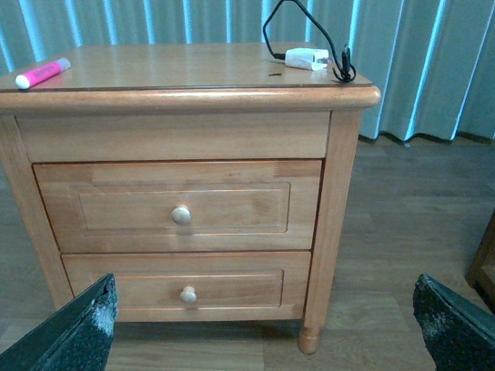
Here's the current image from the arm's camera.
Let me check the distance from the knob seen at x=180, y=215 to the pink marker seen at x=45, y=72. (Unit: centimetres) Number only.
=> 24.4
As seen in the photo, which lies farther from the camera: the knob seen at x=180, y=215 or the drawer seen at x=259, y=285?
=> drawer
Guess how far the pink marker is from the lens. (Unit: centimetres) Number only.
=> 44.4
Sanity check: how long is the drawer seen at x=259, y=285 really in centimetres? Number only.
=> 36.4
